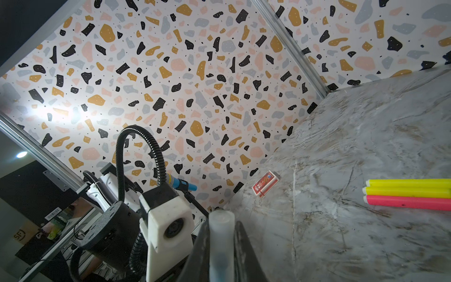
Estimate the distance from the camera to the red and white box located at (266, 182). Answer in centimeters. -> 52.7
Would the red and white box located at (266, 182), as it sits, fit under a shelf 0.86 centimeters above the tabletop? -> no
